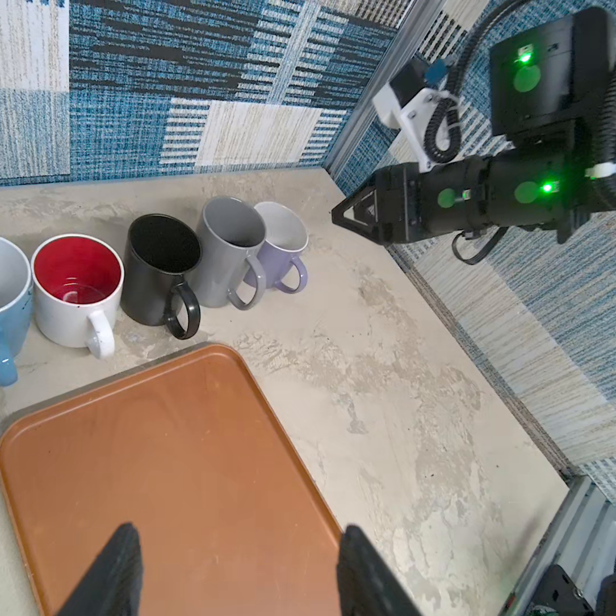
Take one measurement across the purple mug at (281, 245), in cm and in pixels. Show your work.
True size ~ 12.3 cm
Opposite edges: (279, 204), (285, 291)
Size in pixels = sqrt((285 - 279)**2 + (291 - 204)**2) = 87 px
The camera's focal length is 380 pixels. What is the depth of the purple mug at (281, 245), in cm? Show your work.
Distance = focal length * true size / size in pixels = 380 * 12.3 / 87 = 53.7 cm
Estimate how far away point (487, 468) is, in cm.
56.2
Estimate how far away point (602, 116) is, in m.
0.245
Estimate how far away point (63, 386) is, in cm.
39.1
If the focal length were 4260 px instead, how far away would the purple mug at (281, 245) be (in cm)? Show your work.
Distance = focal length * true size / size in pixels = 4260 * 12.3 / 87 = 602.3 cm
